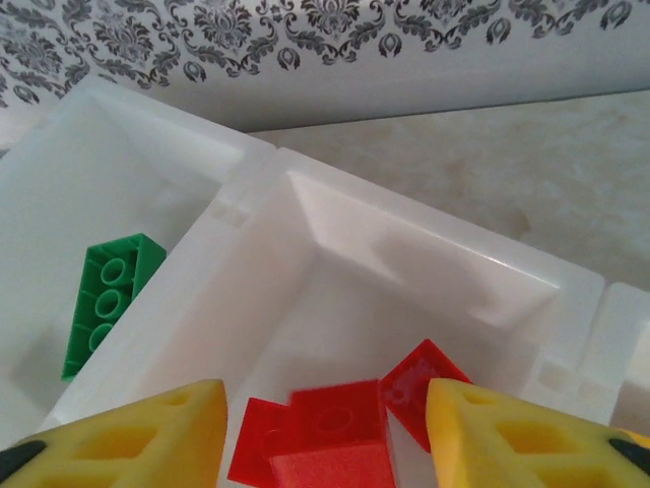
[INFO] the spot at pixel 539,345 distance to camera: 11.3 centimeters
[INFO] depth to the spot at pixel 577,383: 10.6 centimeters
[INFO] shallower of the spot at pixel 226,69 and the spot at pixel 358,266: the spot at pixel 358,266
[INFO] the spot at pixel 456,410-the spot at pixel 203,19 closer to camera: the spot at pixel 456,410
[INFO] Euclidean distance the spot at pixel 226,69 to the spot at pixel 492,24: 15.4 centimeters
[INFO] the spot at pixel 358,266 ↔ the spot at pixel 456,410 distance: 12.4 centimeters
